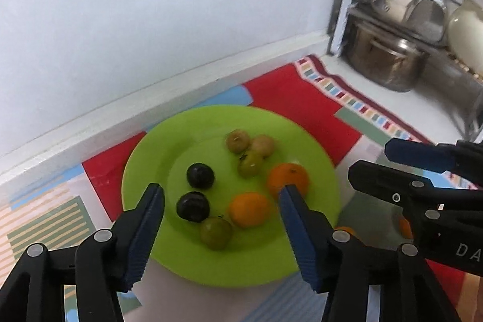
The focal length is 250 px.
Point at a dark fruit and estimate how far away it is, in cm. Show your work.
Location: (201, 176)
Opposite edges: (186, 174), (214, 177)
Size in the image = sqrt((214 - 186)**2 + (177 - 174)**2) = 28 px
True size ~ 2.8 cm
Depth = focal length * true size / size in the image = 250 * 2.8 / 28 = 25.0 cm
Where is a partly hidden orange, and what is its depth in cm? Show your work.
Location: (283, 175)
Opposite edges: (266, 182), (309, 178)
Size in the image = sqrt((309 - 266)**2 + (182 - 178)**2) = 43 px
True size ~ 4.1 cm
Depth = focal length * true size / size in the image = 250 * 4.1 / 43 = 23.8 cm
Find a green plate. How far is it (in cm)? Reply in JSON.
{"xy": [259, 256], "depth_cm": 18.4}
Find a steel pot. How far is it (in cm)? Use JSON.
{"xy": [381, 55], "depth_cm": 39.3}
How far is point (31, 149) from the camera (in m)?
0.20
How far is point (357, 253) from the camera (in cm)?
6.3
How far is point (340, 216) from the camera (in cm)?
22.5
